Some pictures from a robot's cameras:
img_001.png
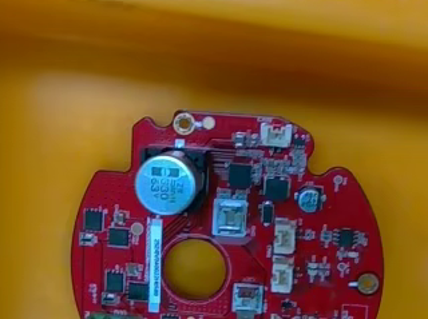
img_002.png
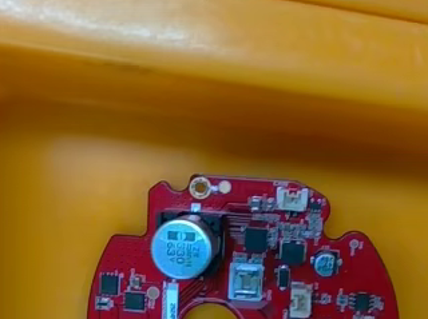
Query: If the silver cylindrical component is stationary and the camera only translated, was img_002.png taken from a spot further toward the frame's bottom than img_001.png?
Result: no
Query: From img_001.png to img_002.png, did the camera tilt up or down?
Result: up
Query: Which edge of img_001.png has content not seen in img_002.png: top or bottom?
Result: bottom
